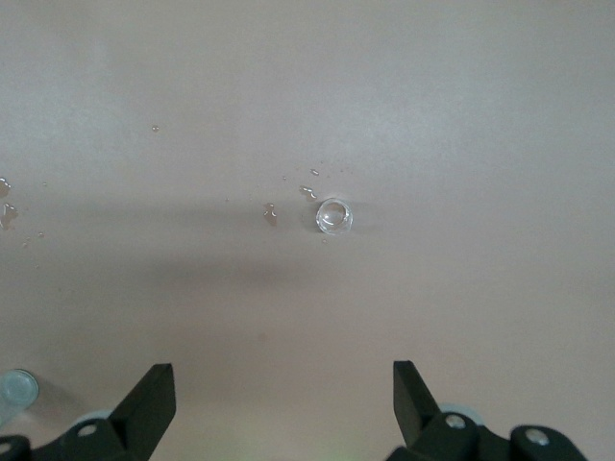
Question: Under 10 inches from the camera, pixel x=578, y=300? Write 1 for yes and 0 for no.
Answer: 0

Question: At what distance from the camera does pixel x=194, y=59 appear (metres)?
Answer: 0.553 metres

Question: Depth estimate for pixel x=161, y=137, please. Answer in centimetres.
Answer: 57.7 centimetres

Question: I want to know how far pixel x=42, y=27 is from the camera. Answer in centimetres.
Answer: 55.0 centimetres

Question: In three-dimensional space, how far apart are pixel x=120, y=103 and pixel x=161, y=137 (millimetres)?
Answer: 80 millimetres

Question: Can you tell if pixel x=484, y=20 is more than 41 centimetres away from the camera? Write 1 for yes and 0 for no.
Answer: 1

